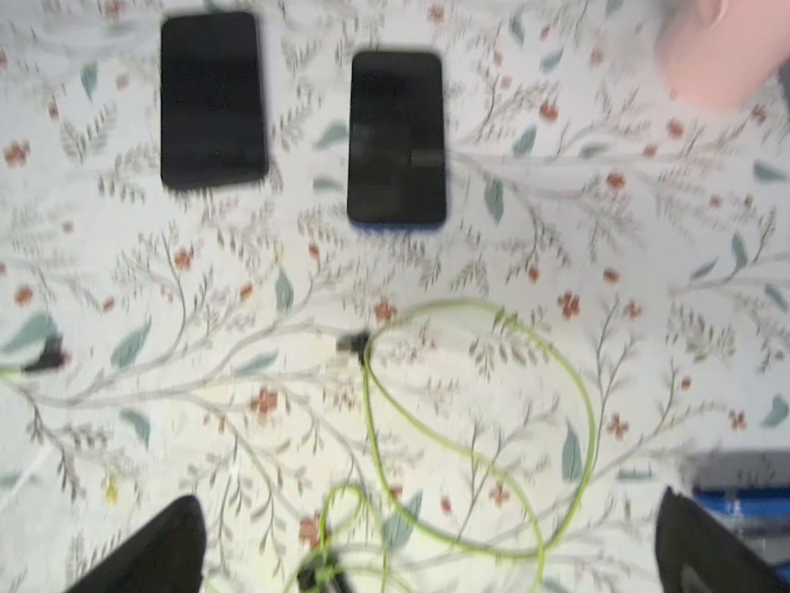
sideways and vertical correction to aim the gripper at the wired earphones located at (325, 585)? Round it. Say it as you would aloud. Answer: left by six centimetres, down by seventeen centimetres
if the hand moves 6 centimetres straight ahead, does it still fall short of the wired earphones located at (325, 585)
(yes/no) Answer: yes
